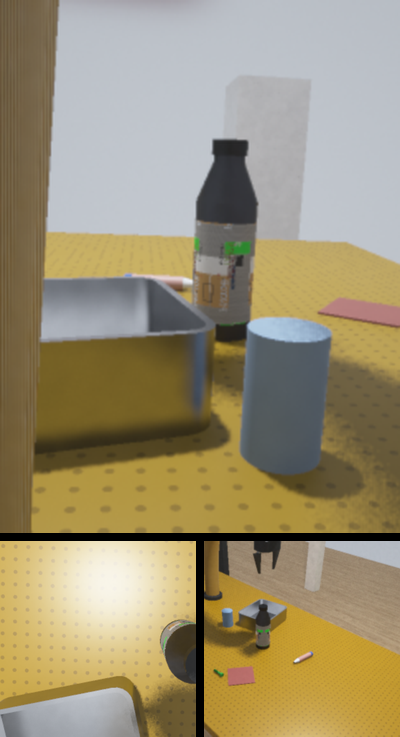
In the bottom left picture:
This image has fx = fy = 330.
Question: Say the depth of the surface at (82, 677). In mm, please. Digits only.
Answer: 417

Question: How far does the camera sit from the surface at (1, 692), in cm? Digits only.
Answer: 43.3

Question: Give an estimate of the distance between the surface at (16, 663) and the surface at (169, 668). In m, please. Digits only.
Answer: 0.216

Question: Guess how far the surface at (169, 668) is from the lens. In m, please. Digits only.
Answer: 0.283

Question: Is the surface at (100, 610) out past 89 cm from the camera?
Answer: no

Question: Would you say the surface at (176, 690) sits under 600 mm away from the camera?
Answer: yes

